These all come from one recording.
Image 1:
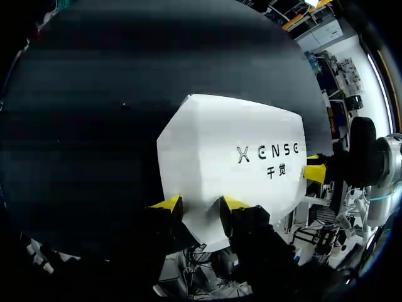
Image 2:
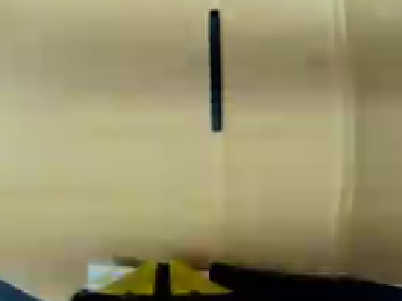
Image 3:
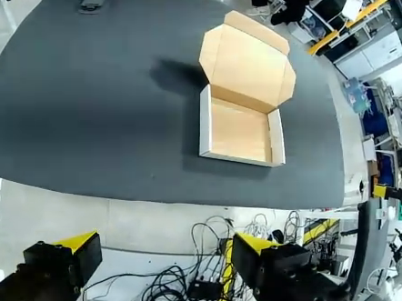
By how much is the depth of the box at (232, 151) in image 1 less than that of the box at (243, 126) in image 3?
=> 30.7 cm
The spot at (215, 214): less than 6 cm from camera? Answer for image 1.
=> no
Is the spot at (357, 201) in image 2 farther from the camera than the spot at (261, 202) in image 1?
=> no
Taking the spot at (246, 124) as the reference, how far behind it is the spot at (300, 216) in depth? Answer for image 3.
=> 104.0 cm
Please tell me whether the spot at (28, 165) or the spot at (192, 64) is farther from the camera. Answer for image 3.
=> the spot at (192, 64)
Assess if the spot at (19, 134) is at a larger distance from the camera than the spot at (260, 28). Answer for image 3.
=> no
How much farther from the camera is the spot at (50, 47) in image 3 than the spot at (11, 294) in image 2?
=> 14.1 cm
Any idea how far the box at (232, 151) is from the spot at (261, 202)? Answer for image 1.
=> 7.2 cm
